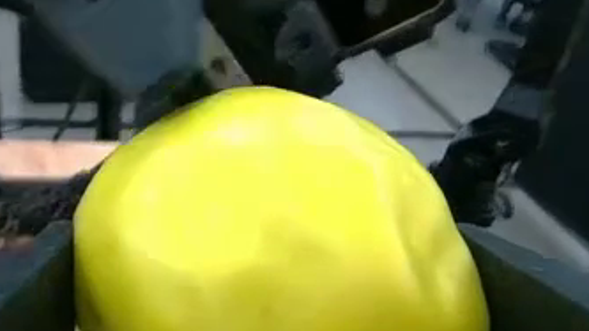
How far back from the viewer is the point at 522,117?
64.2cm

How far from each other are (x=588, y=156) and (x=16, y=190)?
2.06m

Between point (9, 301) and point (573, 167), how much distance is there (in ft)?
7.75

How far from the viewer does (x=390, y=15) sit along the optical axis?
20.6 cm

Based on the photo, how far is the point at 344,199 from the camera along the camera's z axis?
8.7cm

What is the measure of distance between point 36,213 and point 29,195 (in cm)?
3.7

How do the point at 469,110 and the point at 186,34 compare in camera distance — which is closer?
the point at 186,34

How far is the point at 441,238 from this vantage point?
9.4 cm

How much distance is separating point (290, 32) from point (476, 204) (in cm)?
55.2

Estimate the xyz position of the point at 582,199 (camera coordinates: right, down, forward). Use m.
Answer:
(0.999, 0.117, 2.178)

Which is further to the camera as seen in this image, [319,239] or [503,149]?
[503,149]

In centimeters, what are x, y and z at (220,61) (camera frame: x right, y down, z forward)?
(-2.4, -3.3, 18.1)

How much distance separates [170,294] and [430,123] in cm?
328.4

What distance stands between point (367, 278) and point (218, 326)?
22 mm

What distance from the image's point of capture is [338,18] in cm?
20.7

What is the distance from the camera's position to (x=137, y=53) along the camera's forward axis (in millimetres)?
115

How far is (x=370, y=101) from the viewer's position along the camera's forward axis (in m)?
3.36

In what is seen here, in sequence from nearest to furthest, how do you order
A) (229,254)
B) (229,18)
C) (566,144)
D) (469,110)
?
1. (229,254)
2. (229,18)
3. (566,144)
4. (469,110)

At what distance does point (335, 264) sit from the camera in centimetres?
8.2

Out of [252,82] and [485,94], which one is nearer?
[252,82]

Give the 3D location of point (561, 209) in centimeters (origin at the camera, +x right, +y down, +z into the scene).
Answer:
(96.5, 16.1, 226.4)

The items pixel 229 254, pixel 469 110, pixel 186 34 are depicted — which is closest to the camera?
pixel 229 254

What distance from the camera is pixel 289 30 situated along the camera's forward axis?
0.19 meters
